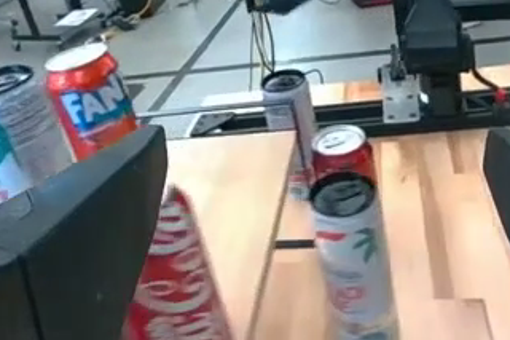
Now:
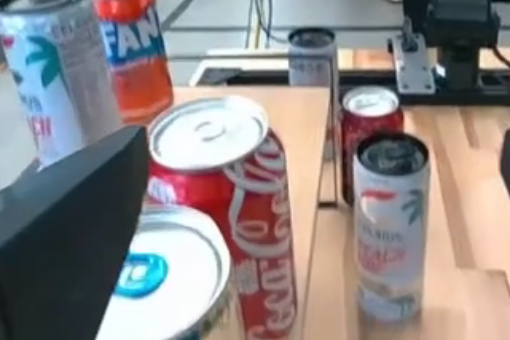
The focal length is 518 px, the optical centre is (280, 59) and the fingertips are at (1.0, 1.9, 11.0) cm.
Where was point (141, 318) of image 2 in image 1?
out of view
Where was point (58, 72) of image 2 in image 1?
[9, 150]
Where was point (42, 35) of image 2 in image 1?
out of view
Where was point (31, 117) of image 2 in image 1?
out of view
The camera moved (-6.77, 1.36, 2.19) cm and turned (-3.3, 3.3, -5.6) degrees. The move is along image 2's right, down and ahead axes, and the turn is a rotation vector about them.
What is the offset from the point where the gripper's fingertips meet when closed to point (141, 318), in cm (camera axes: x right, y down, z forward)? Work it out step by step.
In image 1: out of view, so can't triangulate
Depth ≈ 13.0 cm
Right of the camera = (x - centre x) * depth / focal length = (141 - 280) * 13.0 / 518 = -3.5 cm
Down from the camera = (y - centre y) * depth / focal length = (318 - 59) * 13.0 / 518 = 6.5 cm
From the fingertips = (right, down, depth) - fingertips = (-3.5, 6.5, 13.0) - (1.0, 1.9, 11.0) = (-4.5, 4.6, 2.0) cm
Would the fingertips close on that exact spot? no
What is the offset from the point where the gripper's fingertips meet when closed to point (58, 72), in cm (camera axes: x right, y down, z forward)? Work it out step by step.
In image 1: (9, 150)
Lens distortion: small
Corrected for the turn = (9, 150) rotated by (3.3, -3.3, 5.6) degrees = (-35, 93)
Parallax in x = -35 - 58 = -93 px
Pixels from centre = -35 - 280 = -315 px
Depth = (focal length * move right - pixels from centre * move ahead) / parallax = (518 * (-6.77) - (-315) * 2.19) / (-93) = (-3506.86 - (-689.85)) / (-93) = -2817.01 / (-93) = 30.3 cm
Right of the camera = (x - centre x) * depth / focal length = (58 - 280) * 30.3 / 518 = -13.0 cm
Down from the camera = (y - centre y) * depth / focal length = (72 - 59) * 30.3 / 518 = 0.8 cm
From the fingertips = (right, down, depth) - fingertips = (-13.0, 0.8, 30.3) - (1.0, 1.9, 11.0) = (-14.0, -1.1, 19.3) cm
Would the fingertips close on that exact spot? no
